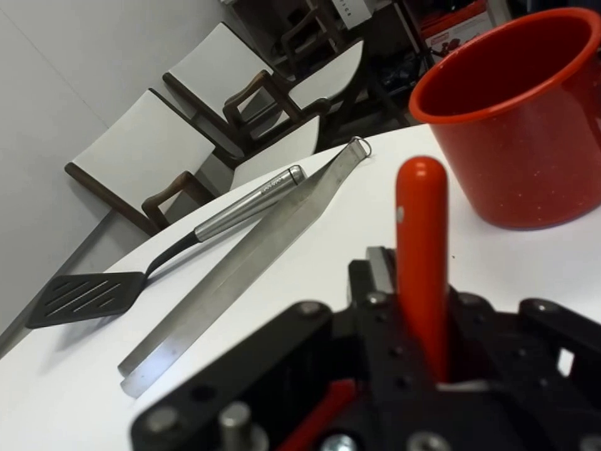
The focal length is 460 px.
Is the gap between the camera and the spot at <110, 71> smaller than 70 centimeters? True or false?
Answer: False
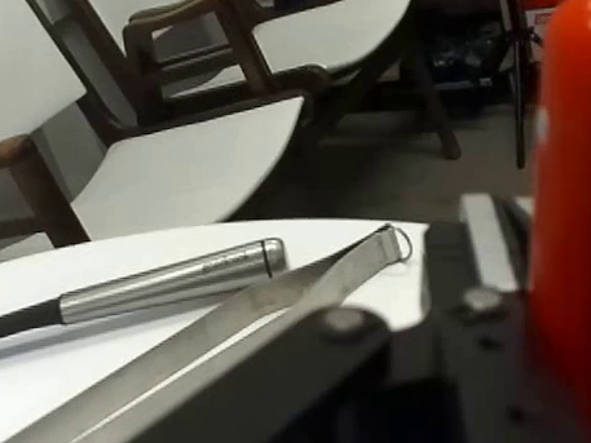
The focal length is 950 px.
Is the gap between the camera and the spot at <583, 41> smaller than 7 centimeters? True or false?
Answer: False
